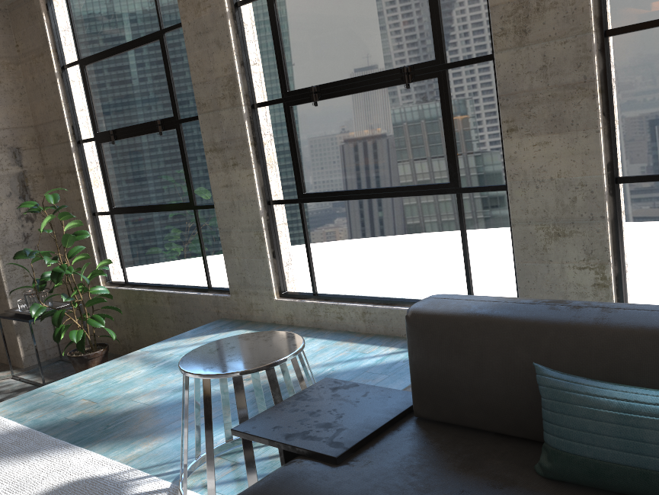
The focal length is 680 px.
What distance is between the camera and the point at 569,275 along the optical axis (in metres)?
3.10

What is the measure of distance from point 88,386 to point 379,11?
261 cm

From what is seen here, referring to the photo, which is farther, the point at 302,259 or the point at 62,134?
the point at 62,134

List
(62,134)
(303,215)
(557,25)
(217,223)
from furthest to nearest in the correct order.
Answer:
(62,134) > (217,223) > (303,215) > (557,25)

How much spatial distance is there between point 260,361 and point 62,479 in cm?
108

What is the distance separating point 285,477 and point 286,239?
285 centimetres

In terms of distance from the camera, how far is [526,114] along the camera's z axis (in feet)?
10.1

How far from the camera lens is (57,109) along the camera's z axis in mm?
5847

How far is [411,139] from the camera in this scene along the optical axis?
3.61m

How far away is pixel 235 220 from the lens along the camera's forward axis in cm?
462

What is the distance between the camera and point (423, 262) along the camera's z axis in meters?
3.73

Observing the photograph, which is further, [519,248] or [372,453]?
[519,248]

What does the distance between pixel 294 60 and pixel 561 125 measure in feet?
5.66

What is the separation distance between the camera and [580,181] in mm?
2975

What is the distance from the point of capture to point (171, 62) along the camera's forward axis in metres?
4.81

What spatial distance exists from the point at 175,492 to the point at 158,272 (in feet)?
10.6

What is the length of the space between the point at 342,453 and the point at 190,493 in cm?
96

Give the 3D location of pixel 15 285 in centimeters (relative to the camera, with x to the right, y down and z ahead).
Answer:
(-278, 34, 607)

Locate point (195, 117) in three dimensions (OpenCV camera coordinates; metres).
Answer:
(-0.93, -0.90, 4.76)

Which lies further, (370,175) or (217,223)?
(217,223)

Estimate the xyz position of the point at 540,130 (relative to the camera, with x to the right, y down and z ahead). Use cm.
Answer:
(96, -53, 305)

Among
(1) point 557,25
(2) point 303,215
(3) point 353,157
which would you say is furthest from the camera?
(2) point 303,215

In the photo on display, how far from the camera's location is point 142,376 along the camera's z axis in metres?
3.87
